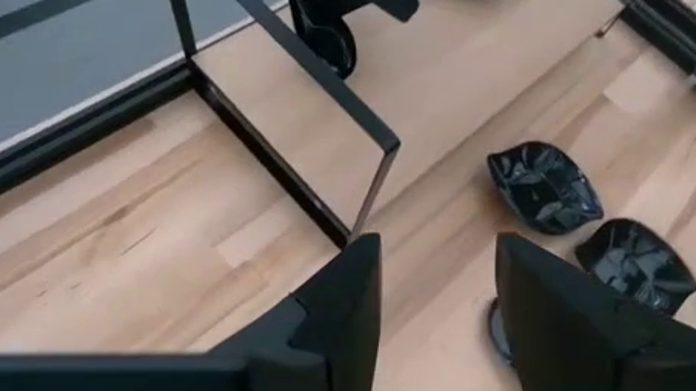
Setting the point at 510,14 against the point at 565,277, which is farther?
the point at 510,14

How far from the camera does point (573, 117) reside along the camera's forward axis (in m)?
0.486

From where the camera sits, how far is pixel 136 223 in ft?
1.301

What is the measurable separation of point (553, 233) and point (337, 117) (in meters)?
0.203

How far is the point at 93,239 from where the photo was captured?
38.9cm

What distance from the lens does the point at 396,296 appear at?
393 mm

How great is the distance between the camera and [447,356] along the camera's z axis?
14.88 inches

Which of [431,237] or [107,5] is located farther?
[107,5]

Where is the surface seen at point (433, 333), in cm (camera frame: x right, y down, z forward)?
(6.6, 10.6, 38.4)

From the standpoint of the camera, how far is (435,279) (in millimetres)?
402

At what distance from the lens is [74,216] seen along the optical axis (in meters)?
0.394

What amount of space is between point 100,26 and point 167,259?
1.333m

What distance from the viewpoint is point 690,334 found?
60 millimetres

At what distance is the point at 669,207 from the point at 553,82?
0.169 m

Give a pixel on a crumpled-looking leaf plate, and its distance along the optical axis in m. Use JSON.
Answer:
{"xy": [544, 187], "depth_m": 0.417}

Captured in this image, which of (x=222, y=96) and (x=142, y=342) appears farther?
(x=222, y=96)

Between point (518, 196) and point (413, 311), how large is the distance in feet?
0.433

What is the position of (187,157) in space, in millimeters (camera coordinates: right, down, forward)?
(-131, -32, 424)
